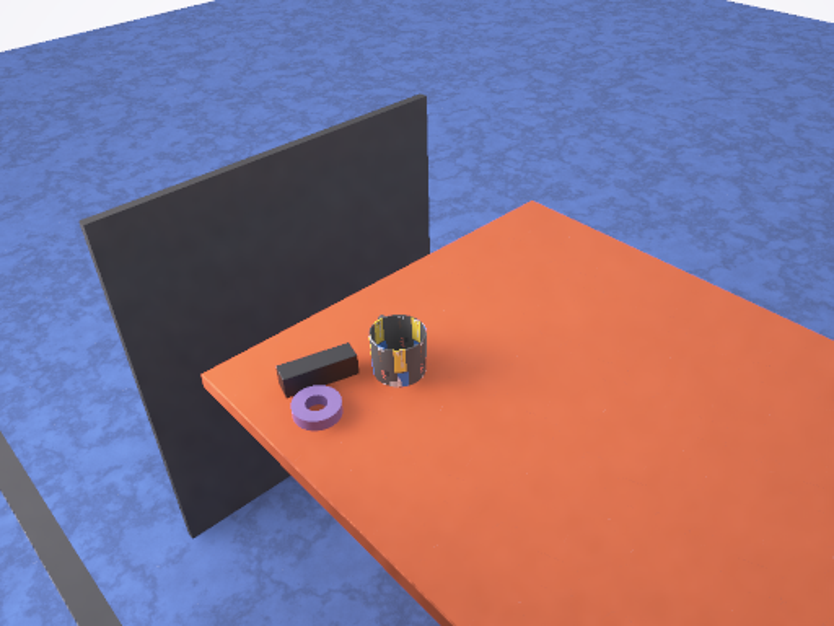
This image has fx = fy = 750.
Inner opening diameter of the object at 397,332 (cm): 8.0
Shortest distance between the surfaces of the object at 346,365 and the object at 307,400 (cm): 1.1
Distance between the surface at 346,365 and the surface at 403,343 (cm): 10.1
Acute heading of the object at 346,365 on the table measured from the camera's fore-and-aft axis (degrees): 65
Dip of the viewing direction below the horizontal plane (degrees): 38
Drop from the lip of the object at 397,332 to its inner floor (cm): 6.9
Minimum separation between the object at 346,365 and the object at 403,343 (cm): 2.0
